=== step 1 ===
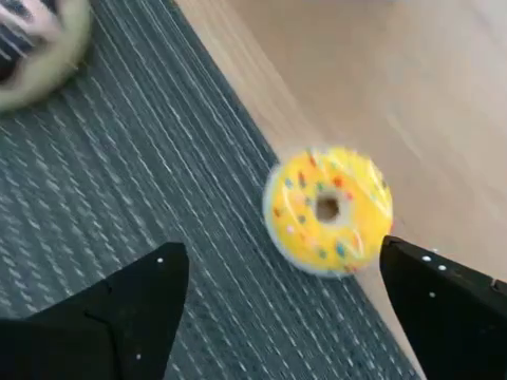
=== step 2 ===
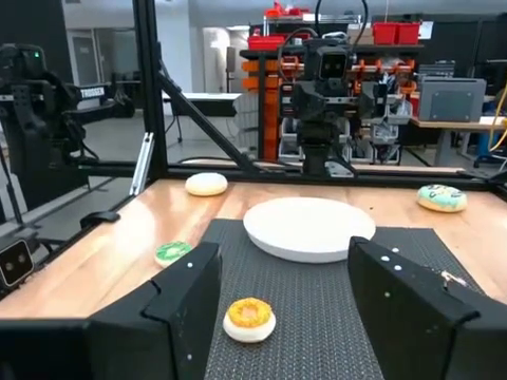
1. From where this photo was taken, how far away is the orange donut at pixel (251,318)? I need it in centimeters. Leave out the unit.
32.4
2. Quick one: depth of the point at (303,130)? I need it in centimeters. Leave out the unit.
72.2
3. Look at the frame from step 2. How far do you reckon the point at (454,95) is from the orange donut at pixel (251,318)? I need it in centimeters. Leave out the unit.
222.6
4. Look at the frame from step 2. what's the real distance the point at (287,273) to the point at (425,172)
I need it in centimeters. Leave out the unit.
50.9
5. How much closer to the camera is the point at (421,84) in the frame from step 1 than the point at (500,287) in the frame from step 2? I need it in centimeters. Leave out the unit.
25.0
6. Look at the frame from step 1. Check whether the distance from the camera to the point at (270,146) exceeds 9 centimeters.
yep
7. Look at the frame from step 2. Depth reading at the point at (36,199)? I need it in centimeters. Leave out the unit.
246.7
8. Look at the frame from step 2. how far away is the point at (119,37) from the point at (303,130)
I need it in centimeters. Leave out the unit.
431.2
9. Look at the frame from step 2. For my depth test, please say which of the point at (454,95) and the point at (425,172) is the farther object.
point at (454,95)
